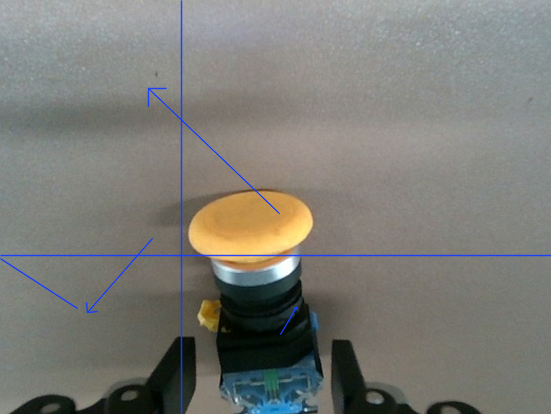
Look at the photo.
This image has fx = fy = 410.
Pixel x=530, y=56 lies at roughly 12.9 centimeters from the camera.
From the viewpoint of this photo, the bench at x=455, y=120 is 13.5 centimeters away.
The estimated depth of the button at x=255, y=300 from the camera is 13.0 centimeters.
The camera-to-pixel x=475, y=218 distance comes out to 14.9 centimeters.
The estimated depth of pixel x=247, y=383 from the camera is 14.2 centimeters.
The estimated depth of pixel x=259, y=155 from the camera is 13.9 centimeters.
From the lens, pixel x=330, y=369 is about 17.4 centimeters away.
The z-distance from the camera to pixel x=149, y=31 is 12.5 centimeters.
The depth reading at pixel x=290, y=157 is 14.0 centimeters.
